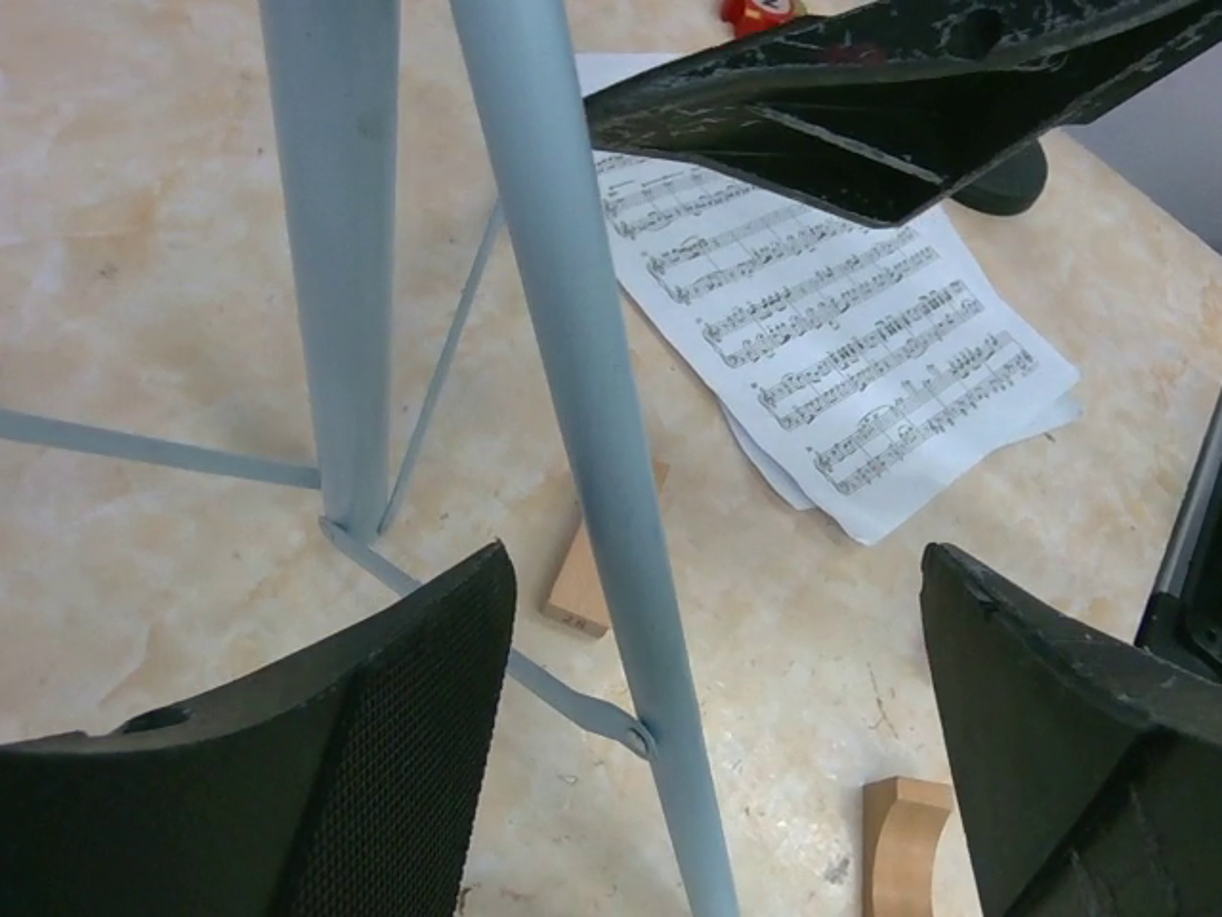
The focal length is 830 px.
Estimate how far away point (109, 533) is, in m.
0.272
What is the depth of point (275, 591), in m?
0.282
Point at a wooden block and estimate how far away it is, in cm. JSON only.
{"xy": [904, 803], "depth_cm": 30.1}
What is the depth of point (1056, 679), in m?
0.091
